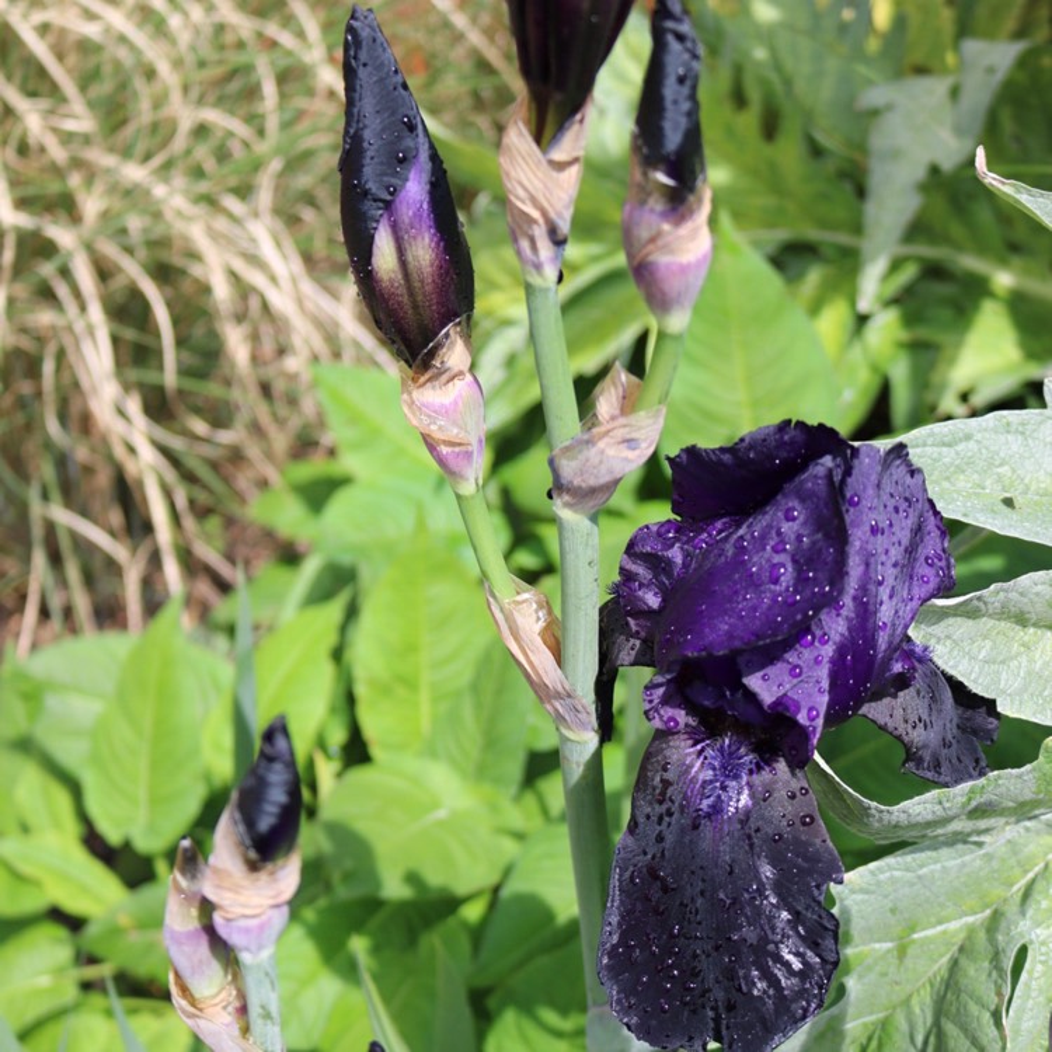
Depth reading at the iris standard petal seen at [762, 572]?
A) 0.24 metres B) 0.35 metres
B
